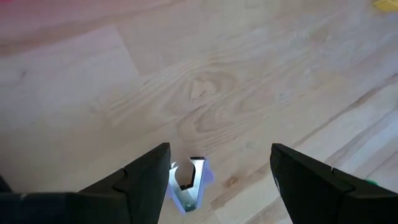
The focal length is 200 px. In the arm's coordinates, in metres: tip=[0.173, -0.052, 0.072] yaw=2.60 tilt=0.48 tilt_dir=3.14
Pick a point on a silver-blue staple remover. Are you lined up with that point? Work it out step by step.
Silver-blue staple remover: pixel (189, 196)
Spot straight below the gripper: (174, 125)
Offset right in the image ~ 0.009 m
Offset up in the image ~ -0.065 m
Image right, in the arm's axes = (cos(yaw), sin(yaw)) = (cos(2.60), sin(2.60)) = (-0.857, 0.516)
Image up, in the arm's axes = (-sin(yaw), cos(yaw)) = (-0.516, -0.857)
Move = offset right * image right + offset up * image up = 0.009 * (-0.857, 0.516) + (-0.065) * (-0.516, -0.857) = (0.026, 0.060) m
Target = tip + move = (0.173, -0.052) + (0.026, 0.060) = (0.199, 0.008) m
Distance to move = sqrt(0.026**2 + 0.060**2) = 0.065 m
Lined up (within 0.02 m)? 0.065 >= 0.02, so no
